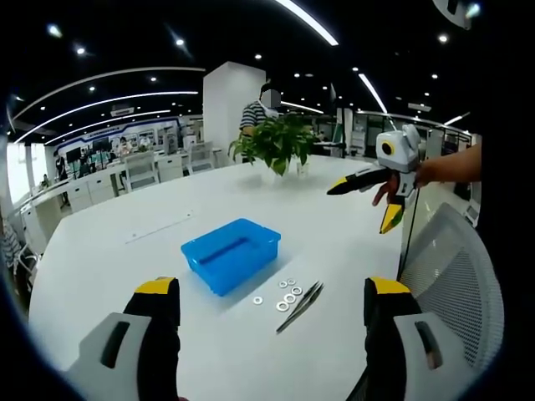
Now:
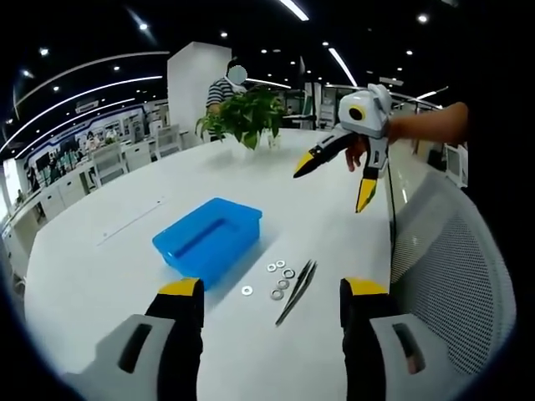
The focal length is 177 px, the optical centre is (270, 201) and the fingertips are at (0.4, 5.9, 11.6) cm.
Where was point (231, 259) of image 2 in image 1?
[248, 272]
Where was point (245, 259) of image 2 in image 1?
[260, 274]
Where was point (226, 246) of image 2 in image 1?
[245, 260]
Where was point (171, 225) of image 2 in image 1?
[199, 237]
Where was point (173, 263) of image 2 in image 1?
[196, 269]
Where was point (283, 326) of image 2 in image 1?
[284, 334]
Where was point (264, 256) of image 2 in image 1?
[278, 274]
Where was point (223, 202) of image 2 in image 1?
[248, 223]
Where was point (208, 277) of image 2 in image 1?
[224, 285]
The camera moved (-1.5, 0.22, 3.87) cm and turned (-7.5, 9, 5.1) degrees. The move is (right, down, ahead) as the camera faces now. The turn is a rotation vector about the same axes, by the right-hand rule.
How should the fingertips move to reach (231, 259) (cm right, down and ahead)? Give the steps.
In image 1: (248, 272)
Lens distortion: small
With the camera's turn undone = (248, 272) rotated by (7.5, -9, -5.1) degrees = (226, 251)
Parallax in y = 251 − 259 = -8 px, too small to triangulate
Depth by eye ≈ 25.9 cm
Right of the camera ≈ -6.2 cm
Down from the camera ≈ 9.0 cm
From the fingertips = (right, down, depth) − fingertips = (-6.2, 9.0, 25.9) − (0.4, 5.9, 11.6) = (-6.6, 3.1, 14.3) cm
Between the fingers? no
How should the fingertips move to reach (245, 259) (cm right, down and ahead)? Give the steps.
In image 1: (260, 274)
Lens distortion: small
With the camera's turn undone = (260, 274) rotated by (7.5, -9, -5.1) degrees = (238, 251)
Parallax in y = 251 − 259 = -8 px, too small to triangulate
Depth by eye ≈ 28.0 cm
Right of the camera ≈ -4.3 cm
Down from the camera ≈ 9.6 cm
From the fingertips = (right, down, depth) − fingertips = (-4.3, 9.6, 28.0) − (0.4, 5.9, 11.6) = (-4.7, 3.7, 16.4) cm
Between the fingers? no
